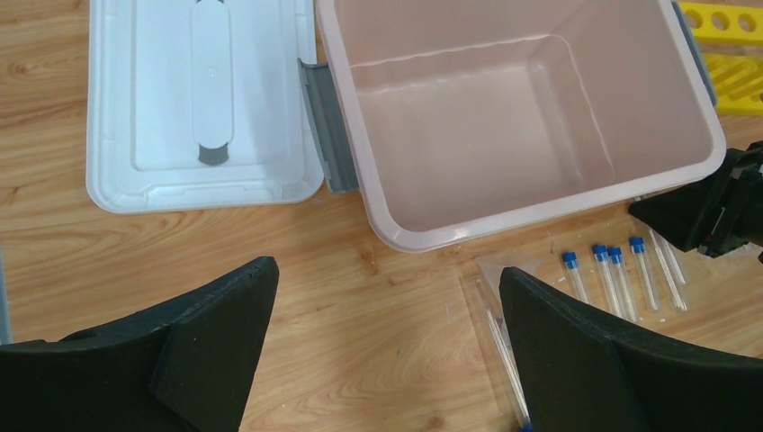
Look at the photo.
From the hand's current position, the white lid at [194, 69] is to the left.
The fingertips would draw even with the white lid at [194, 69] after a forward move of 11.5 inches.
